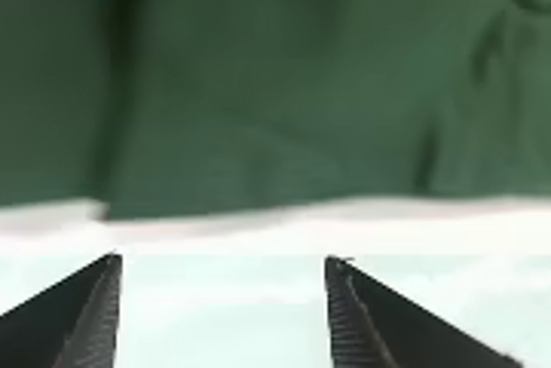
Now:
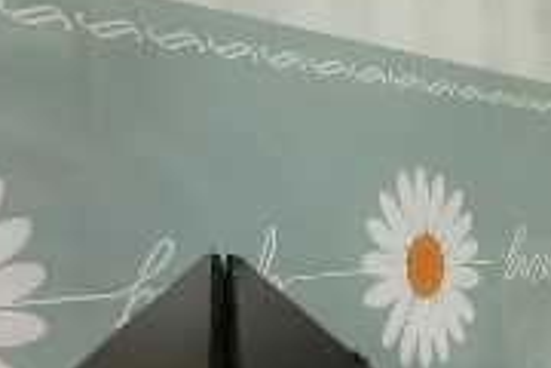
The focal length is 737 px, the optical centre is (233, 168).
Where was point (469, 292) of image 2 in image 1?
out of view
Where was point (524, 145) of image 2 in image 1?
out of view
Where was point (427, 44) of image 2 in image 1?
out of view
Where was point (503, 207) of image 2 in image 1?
out of view
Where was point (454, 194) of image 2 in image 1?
out of view
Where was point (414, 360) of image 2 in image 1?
out of view
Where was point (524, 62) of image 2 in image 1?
out of view
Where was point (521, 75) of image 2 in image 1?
out of view
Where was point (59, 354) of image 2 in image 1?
out of view
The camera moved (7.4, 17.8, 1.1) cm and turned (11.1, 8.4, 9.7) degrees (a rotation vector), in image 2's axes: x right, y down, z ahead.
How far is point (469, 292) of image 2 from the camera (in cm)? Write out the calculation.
Match in image 1: out of view, so can't triangulate
Estimated depth ≈ 48.3 cm
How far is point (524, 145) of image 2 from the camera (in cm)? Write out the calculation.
Match in image 1: out of view, so can't triangulate
Estimated depth ≈ 54.2 cm
